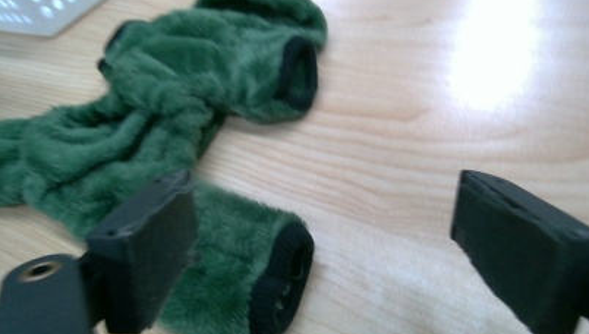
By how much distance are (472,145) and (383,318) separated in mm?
103

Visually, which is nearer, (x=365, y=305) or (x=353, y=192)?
(x=365, y=305)

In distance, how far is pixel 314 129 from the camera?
0.19 m

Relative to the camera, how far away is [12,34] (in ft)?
1.18

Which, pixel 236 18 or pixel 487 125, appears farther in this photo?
pixel 236 18

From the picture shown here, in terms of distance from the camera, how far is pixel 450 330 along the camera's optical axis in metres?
0.12

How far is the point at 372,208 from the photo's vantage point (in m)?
0.16

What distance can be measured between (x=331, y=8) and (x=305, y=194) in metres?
0.19

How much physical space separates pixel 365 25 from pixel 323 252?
0.19m

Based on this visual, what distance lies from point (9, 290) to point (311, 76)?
0.18 meters

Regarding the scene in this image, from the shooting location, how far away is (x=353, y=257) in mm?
144

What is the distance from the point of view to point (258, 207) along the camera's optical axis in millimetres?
150

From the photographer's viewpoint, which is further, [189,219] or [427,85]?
[427,85]

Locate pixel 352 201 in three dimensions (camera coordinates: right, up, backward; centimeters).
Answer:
(2.9, -1.7, -16.1)

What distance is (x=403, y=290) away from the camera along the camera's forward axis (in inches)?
5.19

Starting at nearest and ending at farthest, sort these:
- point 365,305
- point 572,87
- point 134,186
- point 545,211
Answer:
point 545,211
point 365,305
point 134,186
point 572,87

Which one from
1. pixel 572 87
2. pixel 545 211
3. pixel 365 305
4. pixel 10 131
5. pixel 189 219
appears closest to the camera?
pixel 545 211

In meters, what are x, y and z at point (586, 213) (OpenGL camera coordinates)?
(0.129, -0.020, -0.138)

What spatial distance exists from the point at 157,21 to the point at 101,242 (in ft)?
0.76

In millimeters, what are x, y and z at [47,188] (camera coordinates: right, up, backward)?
(-135, -12, -174)

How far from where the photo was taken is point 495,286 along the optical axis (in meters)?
0.08

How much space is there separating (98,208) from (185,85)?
0.266 ft

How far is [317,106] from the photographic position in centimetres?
20.6
